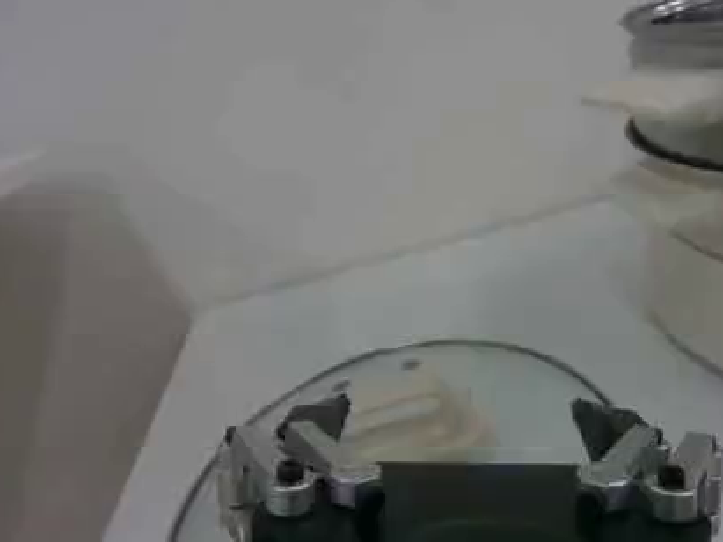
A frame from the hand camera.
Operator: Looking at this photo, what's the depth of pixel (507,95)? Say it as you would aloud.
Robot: Fifty-nine centimetres
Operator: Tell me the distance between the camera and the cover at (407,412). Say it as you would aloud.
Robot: Thirty-five centimetres
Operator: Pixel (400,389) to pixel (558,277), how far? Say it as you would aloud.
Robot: Twenty-four centimetres
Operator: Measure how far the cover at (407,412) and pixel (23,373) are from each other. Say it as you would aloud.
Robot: Fifty-five centimetres
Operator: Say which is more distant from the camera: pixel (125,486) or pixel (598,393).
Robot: Pixel (125,486)
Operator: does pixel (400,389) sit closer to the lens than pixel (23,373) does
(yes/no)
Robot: Yes
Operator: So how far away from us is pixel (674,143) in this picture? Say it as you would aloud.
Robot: Thirty-two centimetres
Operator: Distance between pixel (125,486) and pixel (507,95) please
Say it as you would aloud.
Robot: Forty-nine centimetres
